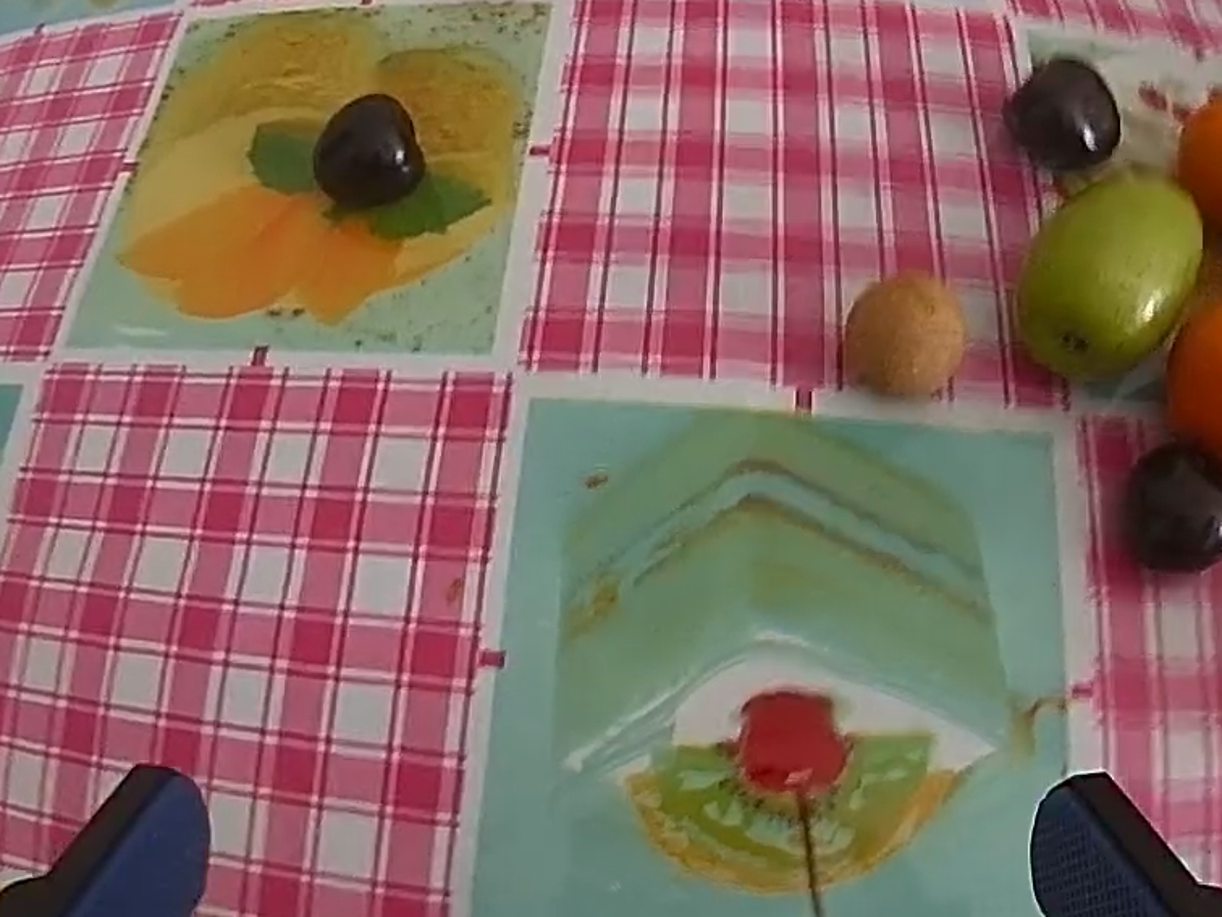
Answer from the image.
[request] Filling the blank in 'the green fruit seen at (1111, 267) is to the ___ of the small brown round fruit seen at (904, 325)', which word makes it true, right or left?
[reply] right
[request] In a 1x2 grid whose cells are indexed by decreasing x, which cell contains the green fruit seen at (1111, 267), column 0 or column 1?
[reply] column 0
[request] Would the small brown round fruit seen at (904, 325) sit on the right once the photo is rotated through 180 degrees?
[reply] no
